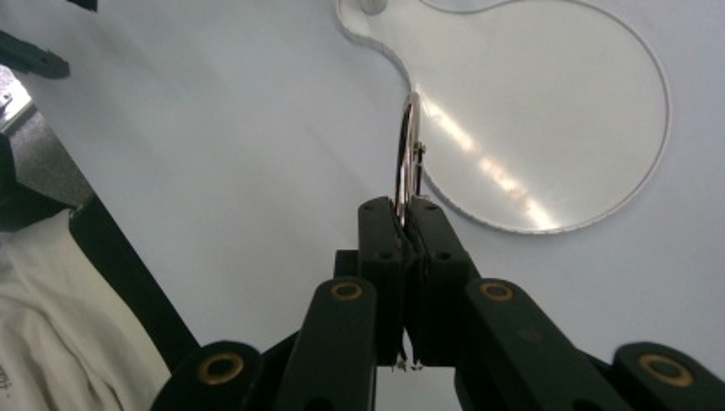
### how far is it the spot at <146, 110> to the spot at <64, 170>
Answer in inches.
41.6

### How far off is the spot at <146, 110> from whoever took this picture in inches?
13.2

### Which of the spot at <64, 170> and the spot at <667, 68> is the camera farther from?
spot at <64, 170>

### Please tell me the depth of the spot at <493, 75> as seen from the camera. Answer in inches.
10.8

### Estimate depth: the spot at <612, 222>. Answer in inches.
10.2

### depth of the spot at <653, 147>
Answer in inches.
9.9

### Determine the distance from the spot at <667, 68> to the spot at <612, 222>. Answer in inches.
4.5

